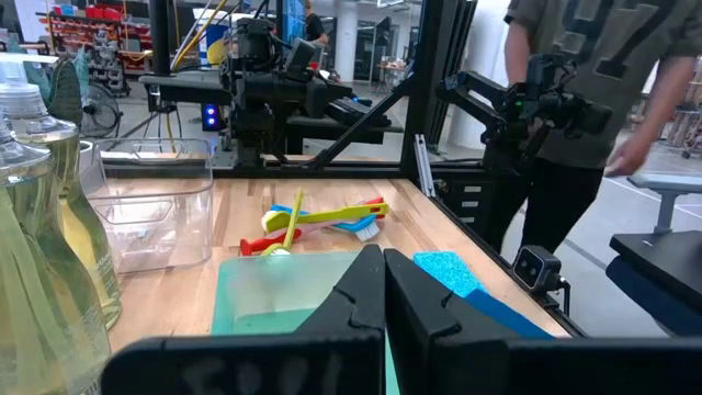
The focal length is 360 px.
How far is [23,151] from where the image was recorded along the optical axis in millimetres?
227

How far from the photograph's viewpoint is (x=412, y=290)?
7.6 cm

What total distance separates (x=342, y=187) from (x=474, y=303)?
39.8cm

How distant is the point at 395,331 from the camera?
0.276ft

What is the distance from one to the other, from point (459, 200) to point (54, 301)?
807 millimetres

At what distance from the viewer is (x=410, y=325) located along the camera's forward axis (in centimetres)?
7.2

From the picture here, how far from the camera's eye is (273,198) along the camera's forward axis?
0.666 meters

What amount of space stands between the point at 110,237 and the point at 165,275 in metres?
0.076

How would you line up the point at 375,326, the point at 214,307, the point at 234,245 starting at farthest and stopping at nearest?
the point at 234,245 > the point at 214,307 > the point at 375,326

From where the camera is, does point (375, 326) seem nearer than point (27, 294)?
Yes

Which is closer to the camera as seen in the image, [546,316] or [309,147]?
[546,316]

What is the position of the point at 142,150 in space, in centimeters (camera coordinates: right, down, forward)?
(-42.7, -10.0, 71.0)

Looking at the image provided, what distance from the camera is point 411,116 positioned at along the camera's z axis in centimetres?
81.0

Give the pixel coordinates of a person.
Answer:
(634,55)

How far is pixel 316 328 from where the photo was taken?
60 mm

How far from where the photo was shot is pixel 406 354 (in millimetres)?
76

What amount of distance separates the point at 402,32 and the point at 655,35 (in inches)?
133.37

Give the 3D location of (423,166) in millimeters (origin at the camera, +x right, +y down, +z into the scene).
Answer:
(150, -74, 764)
